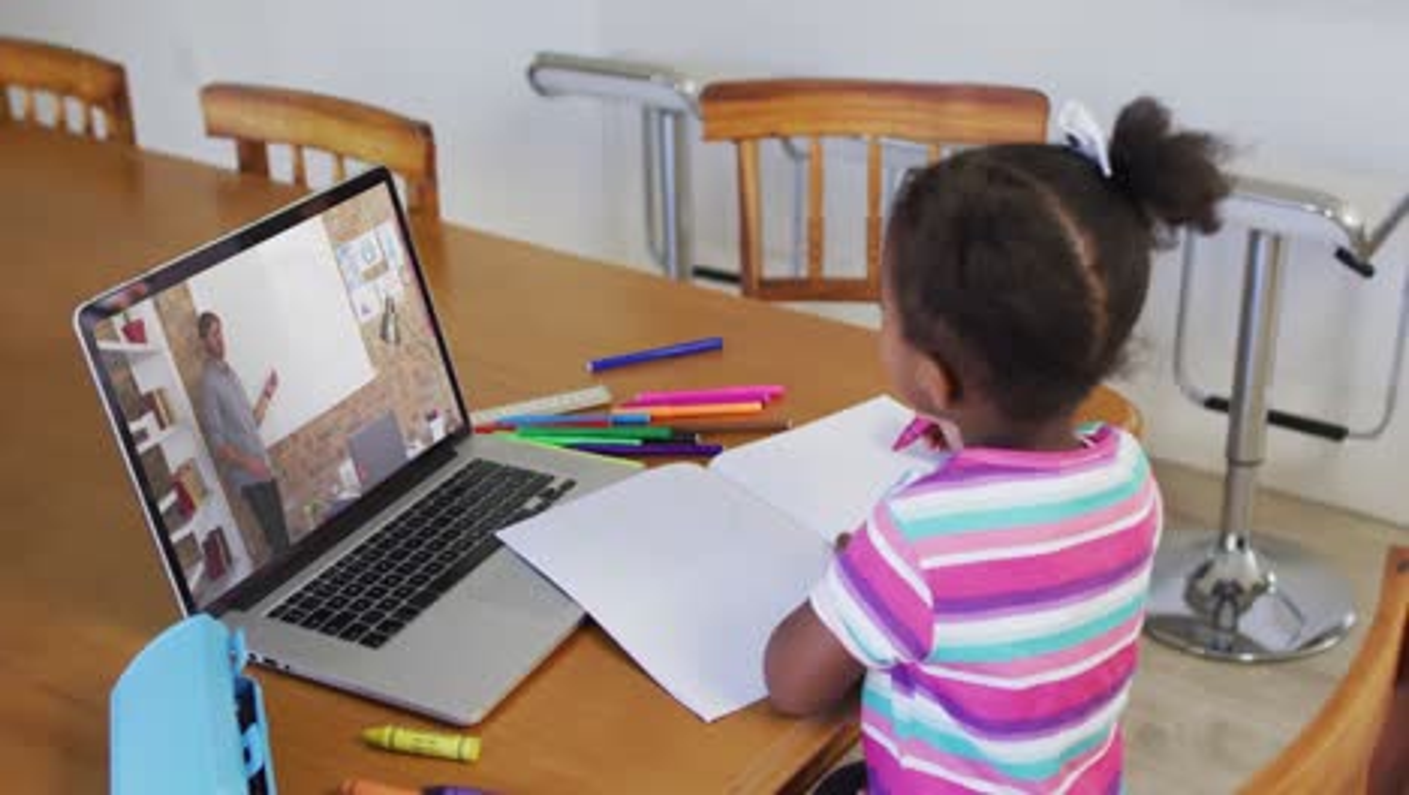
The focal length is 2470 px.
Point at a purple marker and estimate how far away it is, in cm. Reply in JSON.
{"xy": [648, 450], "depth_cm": 197.4}
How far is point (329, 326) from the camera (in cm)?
183.3
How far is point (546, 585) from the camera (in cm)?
177.9
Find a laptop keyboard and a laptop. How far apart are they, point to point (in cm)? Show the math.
Laptop keyboard: pixel (419, 555), depth ≈ 181.3 cm
Laptop: pixel (329, 459), depth ≈ 181.7 cm
Offset across the image ≈ 9.7 cm
Depth offset = 181.7 − 181.3 = 0.4 cm
Total distance = √(offset across the image² + depth offset²) = √(9.7² + 0.4²) = 9.7 cm
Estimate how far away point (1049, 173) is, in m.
1.586
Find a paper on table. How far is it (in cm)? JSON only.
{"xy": [681, 576], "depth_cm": 178.0}
